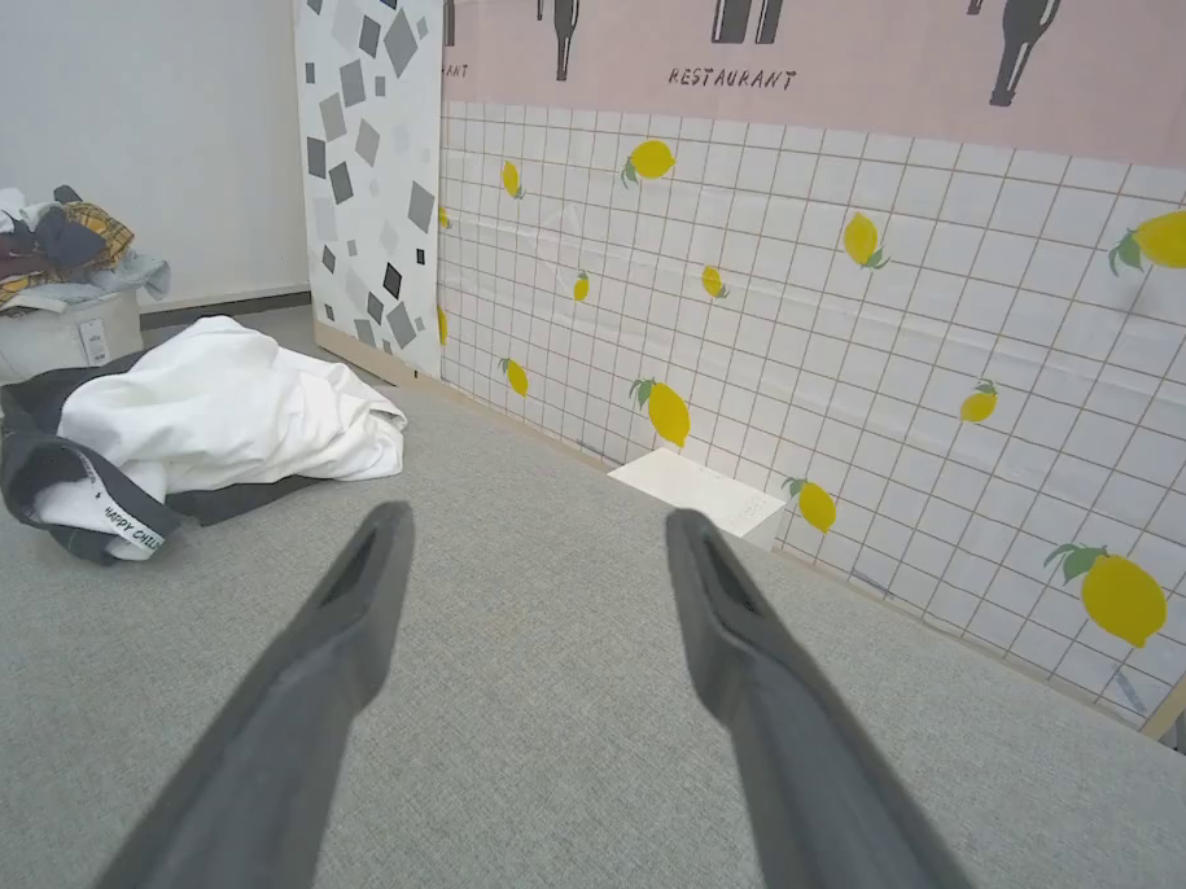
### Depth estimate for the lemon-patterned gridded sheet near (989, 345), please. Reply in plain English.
Estimated at 694 mm.

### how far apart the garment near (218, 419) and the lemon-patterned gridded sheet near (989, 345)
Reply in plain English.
My estimate is 773 mm.

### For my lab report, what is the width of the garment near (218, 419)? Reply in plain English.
It measures about 117 mm.

